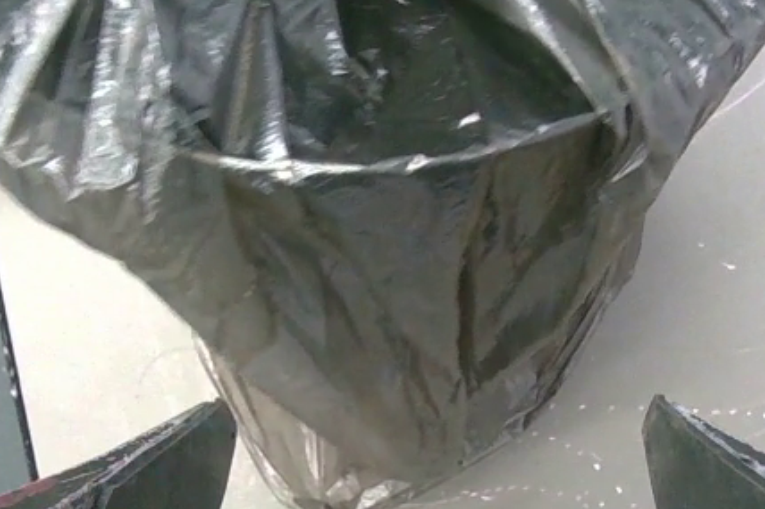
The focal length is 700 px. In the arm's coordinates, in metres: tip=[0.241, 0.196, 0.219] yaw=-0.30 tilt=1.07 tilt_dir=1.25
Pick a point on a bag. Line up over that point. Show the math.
Bag: pixel (378, 125)
Spot straight below the gripper: (432, 433)
Error right in the picture ~ -0.011 m
Error up in the picture ~ 0.047 m
Picture right, in the arm's axes = (cos(yaw), sin(yaw)) = (cos(-0.30), sin(-0.30)) = (0.955, -0.296)
Picture up, in the arm's axes = (-sin(yaw), cos(yaw)) = (0.296, 0.955)
Move = error right * picture right + error up * picture up = -0.011 * (0.955, -0.296) + 0.047 * (0.296, 0.955) = (0.003, 0.048) m
Goal = tip + move = (0.241, 0.196) + (0.003, 0.048) = (0.244, 0.244) m
Distance to move = sqrt(0.003**2 + 0.048**2) = 0.048 m
Lined up before the move (within 0.02 m)? 0.048 >= 0.02, so no
